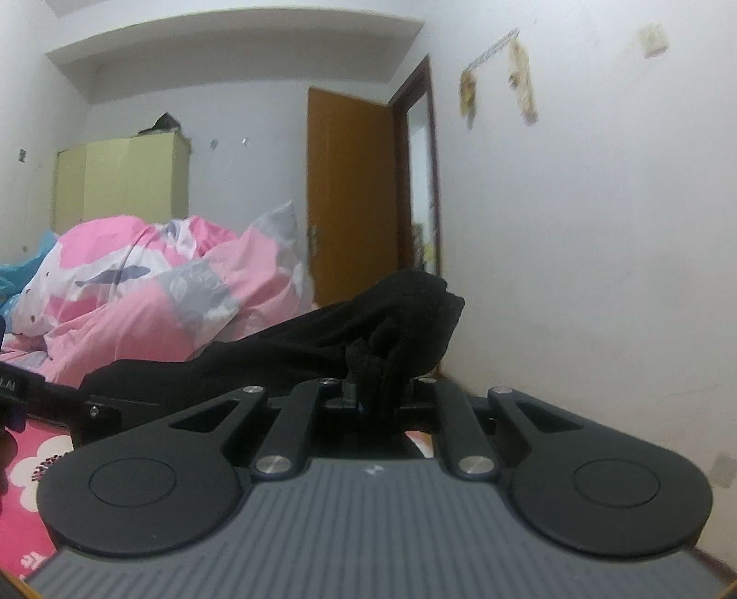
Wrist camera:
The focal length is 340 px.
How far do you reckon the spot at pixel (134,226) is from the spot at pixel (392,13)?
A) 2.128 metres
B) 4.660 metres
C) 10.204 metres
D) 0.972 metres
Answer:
A
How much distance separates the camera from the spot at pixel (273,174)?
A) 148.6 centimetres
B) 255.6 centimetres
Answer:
B
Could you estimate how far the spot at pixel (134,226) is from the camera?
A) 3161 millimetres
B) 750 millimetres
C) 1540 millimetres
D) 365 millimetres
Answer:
B
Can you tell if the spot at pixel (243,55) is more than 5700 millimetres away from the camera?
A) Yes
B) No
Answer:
B
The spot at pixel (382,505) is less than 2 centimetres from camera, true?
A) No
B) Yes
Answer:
A
